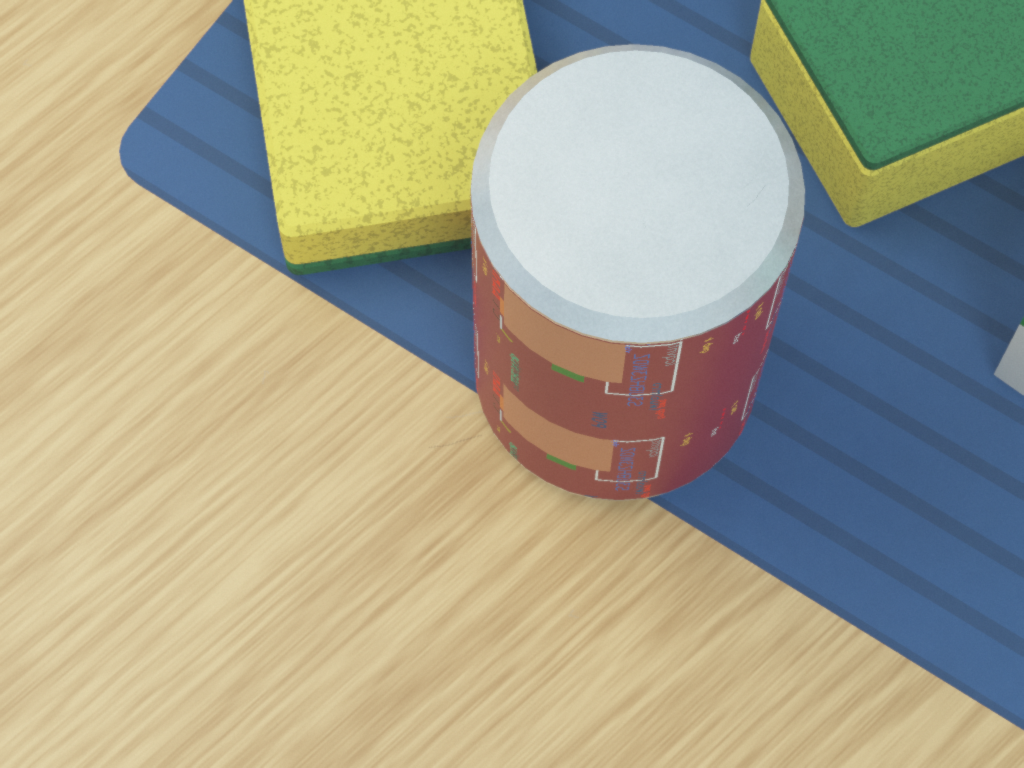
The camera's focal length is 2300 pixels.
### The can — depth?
49.7cm

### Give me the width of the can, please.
7.3cm

